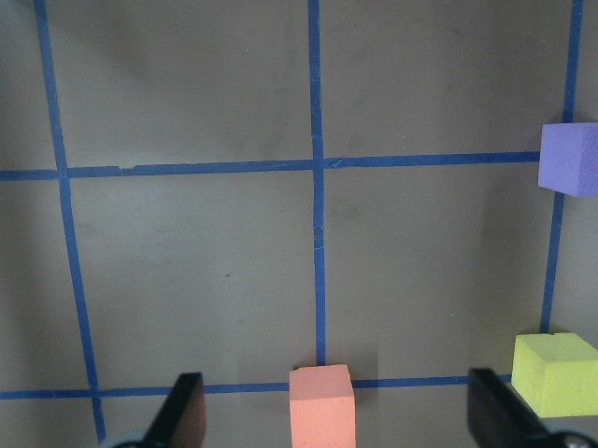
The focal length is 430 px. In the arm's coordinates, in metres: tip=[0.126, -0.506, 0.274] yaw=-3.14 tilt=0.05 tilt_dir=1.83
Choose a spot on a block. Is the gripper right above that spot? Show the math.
Block: at (322, 399)
Where the gripper would land: (309, 237)
Gap right in the picture ≈ 0.008 m
Gap up in the picture ≈ -0.144 m
Picture right, in the arm's axes = (cos(yaw), sin(yaw)) = (cos(-3.14), sin(-3.14)) = (-1.000, -0.002)
Picture up, in the arm's axes = (-sin(yaw), cos(yaw)) = (0.002, -1.000)
Move = gap right · picture right + gap up · picture up = 0.008 · (-1.000, -0.002) + (-0.144) · (0.002, -1.000) = (-0.008, 0.144) m
Target = tip + move = (0.126, -0.506) + (-0.008, 0.144) = (0.118, -0.362) m
Length of the move = √((-0.008)² + 0.144²) = 0.144 m
Lined up (within 0.02 m)? 0.144 ≥ 0.02, so no
